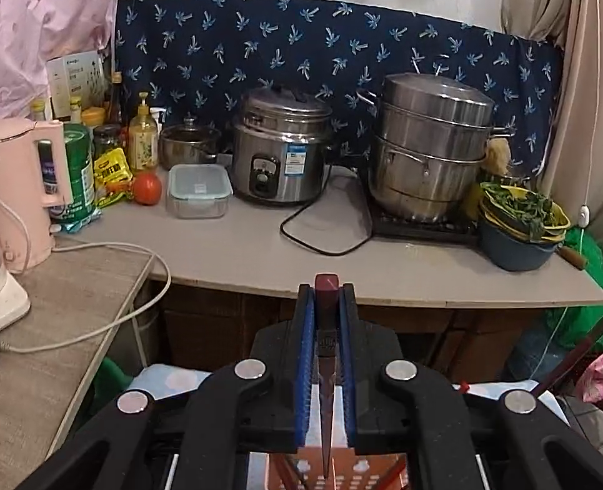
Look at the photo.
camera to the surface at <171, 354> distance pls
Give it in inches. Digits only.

38.4

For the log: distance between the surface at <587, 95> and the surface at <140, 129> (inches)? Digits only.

52.4

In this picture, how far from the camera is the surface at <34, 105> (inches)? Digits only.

28.8

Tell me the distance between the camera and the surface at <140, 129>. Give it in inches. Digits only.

37.4

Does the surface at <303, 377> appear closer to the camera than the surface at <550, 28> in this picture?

Yep.

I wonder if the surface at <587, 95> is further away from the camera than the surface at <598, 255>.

Nope.

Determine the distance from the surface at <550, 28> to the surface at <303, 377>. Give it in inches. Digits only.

53.5

